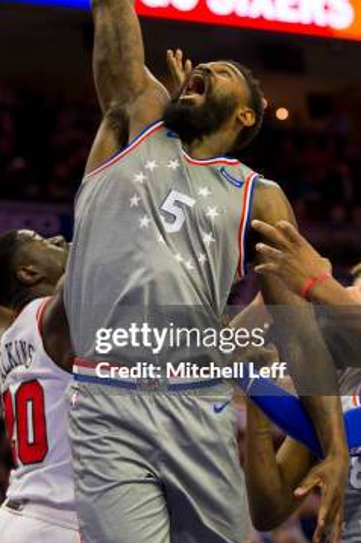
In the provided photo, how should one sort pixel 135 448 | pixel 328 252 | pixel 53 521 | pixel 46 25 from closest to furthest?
pixel 135 448 → pixel 53 521 → pixel 328 252 → pixel 46 25

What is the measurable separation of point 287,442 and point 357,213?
17.7 m

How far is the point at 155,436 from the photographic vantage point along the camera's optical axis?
5.94 meters

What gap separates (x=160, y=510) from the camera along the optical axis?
19.4ft

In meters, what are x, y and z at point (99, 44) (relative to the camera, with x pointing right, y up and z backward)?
(-0.21, 0.59, -6.48)

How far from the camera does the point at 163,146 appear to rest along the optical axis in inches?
250

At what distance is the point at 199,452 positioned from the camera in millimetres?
5992

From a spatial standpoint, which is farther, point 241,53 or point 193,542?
point 241,53

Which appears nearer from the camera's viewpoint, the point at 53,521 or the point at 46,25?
the point at 53,521

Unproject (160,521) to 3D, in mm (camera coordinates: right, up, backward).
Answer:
(-48, -582, -5887)

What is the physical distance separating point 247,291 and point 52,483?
88 centimetres

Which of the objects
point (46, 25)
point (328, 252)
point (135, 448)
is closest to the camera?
point (135, 448)

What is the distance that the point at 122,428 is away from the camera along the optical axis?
5.97 meters

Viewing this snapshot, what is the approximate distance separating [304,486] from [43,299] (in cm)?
171

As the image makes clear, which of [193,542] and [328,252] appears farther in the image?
[328,252]

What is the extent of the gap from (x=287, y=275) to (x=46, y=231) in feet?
61.2

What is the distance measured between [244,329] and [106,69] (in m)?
0.76

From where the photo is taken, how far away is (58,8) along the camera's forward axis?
26636 mm

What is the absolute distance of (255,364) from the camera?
6.60 metres

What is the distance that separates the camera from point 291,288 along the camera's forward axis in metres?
6.27

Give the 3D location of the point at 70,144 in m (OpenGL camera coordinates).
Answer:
(-1.17, 1.35, -26.78)

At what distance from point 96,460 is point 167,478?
17cm

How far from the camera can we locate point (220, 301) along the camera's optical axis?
627 centimetres
